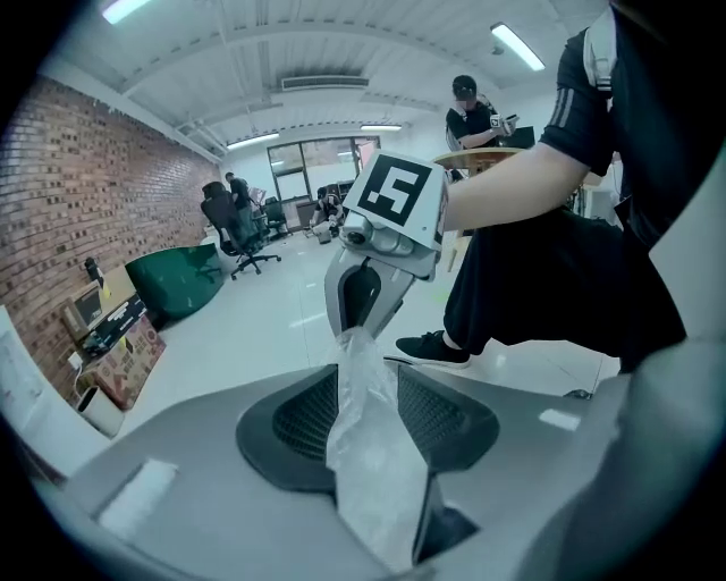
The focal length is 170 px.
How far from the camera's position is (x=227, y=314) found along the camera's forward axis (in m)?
1.104

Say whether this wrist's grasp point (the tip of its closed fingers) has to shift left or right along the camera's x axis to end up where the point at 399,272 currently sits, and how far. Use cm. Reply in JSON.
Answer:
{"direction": "right", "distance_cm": 2.5}

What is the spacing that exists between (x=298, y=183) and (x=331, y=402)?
4737 mm

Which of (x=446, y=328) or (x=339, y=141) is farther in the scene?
(x=339, y=141)

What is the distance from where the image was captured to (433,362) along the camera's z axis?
560mm

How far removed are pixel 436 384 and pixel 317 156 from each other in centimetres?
492.4

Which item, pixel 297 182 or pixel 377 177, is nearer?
pixel 377 177

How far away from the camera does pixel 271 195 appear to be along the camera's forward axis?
140.02 inches

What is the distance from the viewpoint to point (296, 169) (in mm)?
3542

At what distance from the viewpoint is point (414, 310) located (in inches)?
35.35

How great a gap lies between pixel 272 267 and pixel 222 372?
1.511 m

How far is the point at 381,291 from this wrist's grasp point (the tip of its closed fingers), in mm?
73

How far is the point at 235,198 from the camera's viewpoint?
149.0cm

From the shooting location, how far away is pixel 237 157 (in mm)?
2871

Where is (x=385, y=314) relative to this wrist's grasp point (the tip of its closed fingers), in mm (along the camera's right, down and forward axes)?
(11, -25, 52)

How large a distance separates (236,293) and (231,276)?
1.712 ft

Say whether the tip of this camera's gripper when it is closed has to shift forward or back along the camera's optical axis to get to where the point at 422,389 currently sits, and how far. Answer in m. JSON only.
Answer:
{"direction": "back", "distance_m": 0.027}

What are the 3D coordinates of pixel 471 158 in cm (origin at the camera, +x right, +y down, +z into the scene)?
(39.2, -47.0, 48.6)

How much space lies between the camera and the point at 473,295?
0.374 m

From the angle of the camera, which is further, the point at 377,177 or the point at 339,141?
the point at 339,141

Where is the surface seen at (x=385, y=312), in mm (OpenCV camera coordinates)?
(19, 26, 162)

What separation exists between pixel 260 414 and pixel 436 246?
0.152 meters

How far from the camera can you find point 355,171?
4.037 metres

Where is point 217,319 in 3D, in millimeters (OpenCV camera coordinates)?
(-1131, 262, 1060)

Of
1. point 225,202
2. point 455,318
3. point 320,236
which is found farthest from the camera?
point 320,236

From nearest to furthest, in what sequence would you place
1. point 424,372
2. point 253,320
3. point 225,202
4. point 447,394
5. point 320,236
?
point 447,394
point 424,372
point 253,320
point 225,202
point 320,236

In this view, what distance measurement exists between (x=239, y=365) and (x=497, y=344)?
45.61 inches
